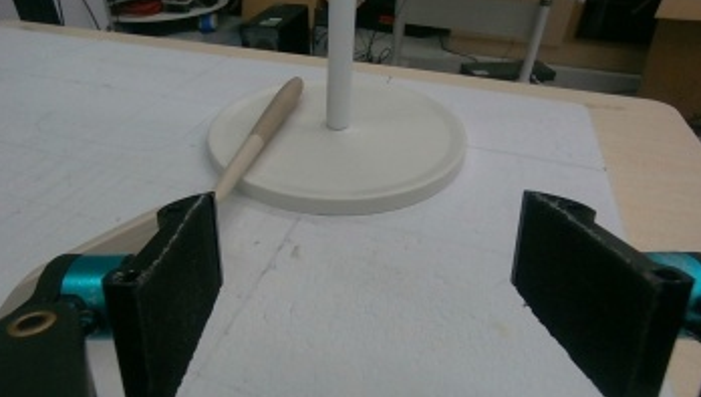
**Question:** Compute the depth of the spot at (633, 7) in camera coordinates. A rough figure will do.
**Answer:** ~197 centimeters

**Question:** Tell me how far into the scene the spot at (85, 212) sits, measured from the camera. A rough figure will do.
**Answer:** ~27 centimeters

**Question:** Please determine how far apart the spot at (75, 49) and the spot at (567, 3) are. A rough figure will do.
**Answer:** ~219 centimeters

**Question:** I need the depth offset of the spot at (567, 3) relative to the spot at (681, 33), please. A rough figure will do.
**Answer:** ~49 centimeters

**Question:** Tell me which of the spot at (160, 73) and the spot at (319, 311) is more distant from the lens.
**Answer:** the spot at (160, 73)

